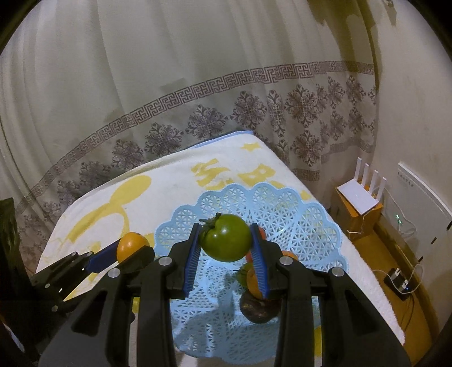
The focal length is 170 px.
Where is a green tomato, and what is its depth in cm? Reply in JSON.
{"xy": [225, 236], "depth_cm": 10.0}
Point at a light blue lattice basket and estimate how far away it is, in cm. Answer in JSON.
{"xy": [209, 324], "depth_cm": 13.6}
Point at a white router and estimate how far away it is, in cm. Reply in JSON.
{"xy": [358, 196], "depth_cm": 70.4}
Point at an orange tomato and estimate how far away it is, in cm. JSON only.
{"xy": [132, 241], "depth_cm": 13.8}
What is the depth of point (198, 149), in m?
0.476
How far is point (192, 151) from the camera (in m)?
0.472
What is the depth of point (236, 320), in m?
0.142
